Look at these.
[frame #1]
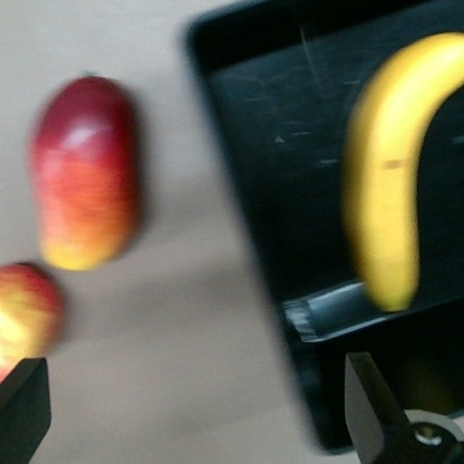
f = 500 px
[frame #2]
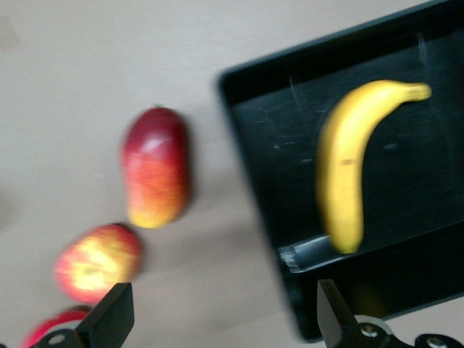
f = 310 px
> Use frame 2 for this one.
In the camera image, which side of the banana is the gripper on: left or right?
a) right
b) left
b)
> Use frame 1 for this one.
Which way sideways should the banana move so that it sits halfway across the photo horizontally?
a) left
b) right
a)
